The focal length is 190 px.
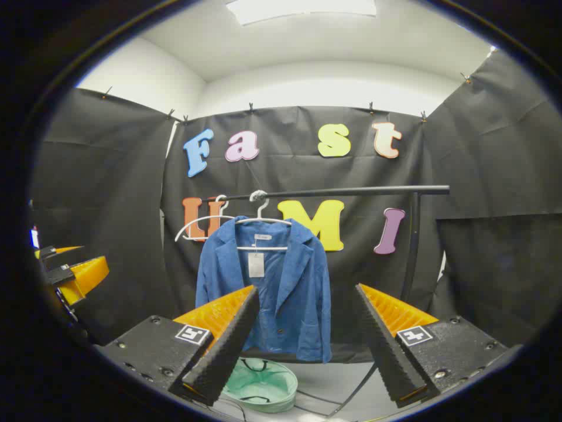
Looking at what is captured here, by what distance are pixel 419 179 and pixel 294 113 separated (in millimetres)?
925

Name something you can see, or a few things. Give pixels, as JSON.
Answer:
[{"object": "grey floor", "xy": [334, 380]}]

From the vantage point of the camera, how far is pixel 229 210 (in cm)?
104.2

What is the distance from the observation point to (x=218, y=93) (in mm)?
1542

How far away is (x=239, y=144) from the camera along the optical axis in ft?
3.64

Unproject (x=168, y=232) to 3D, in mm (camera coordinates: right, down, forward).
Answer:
(-778, 157, 1123)

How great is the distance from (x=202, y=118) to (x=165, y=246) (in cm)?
107.5

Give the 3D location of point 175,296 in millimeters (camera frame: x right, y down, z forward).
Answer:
(-786, 675, 1064)

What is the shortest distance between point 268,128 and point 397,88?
4.281ft

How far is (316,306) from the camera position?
52.0cm

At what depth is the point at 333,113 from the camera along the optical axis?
1.05m

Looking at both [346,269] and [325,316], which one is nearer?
[325,316]

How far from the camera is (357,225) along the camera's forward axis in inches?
37.03

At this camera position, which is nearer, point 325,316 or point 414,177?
point 325,316

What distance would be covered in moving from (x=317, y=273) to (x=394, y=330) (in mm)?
477

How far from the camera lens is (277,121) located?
3.603ft

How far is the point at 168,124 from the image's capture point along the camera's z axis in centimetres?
107.9

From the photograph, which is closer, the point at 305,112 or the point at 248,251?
the point at 248,251
